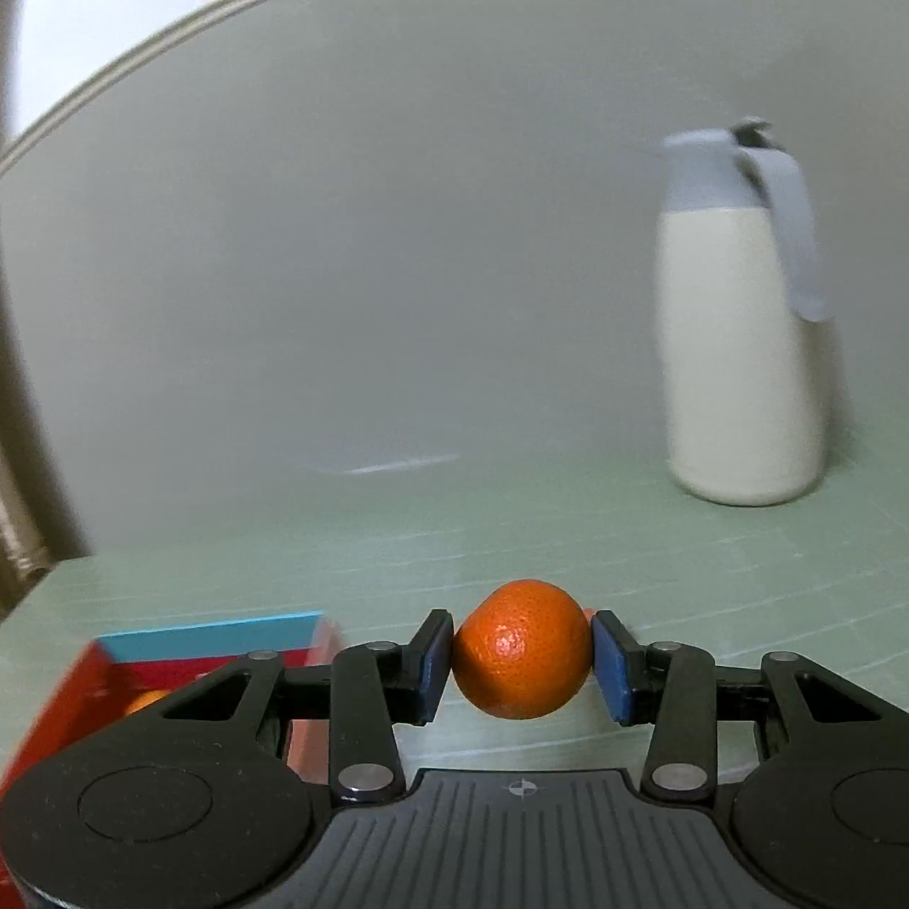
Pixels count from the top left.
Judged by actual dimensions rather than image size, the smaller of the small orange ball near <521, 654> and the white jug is the small orange ball.
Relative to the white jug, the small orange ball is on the left in the image.
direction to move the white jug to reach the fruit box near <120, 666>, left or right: left
